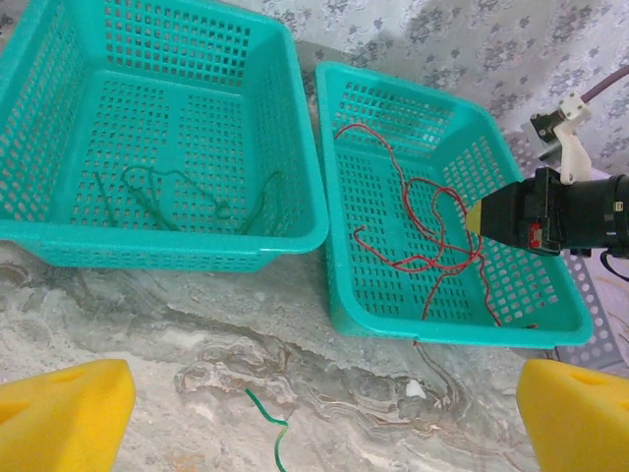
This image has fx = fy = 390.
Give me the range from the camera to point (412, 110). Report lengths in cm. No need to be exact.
Around 53 centimeters
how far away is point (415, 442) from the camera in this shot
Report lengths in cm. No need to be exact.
Around 35 centimeters
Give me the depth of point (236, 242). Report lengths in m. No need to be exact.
Around 0.29 meters
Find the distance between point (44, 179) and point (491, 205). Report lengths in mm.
Around 412 millimeters
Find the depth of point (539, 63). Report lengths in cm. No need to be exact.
Around 53 centimeters
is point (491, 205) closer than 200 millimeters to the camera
No
